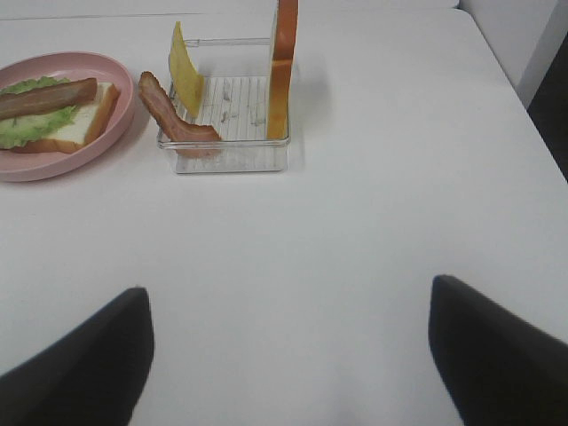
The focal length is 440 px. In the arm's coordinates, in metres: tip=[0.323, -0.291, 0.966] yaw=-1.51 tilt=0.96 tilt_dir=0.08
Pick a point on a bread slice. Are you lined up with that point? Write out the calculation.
Bread slice: pixel (90, 123)
Going straight down, the gripper lands: below the picture
Gap right in the picture ≈ -0.213 m
Gap up in the picture ≈ 0.304 m
Picture right, in the arm's axes = (cos(yaw), sin(yaw)) = (cos(-1.51), sin(-1.51)) = (0.061, -0.998)
Picture up, in the arm's axes = (-sin(yaw), cos(yaw)) = (0.998, 0.061)
Move = gap right * picture right + gap up * picture up = -0.213 * (0.061, -0.998) + 0.304 * (0.998, 0.061) = (0.290, 0.231) m
Goal = tip + move = (0.323, -0.291) + (0.290, 0.231) = (0.613, -0.060) m
Length of the move = sqrt(0.290^2 + 0.231^2) = 0.371 m
Lined up (within 0.02 m)? 0.371 >= 0.02, so no
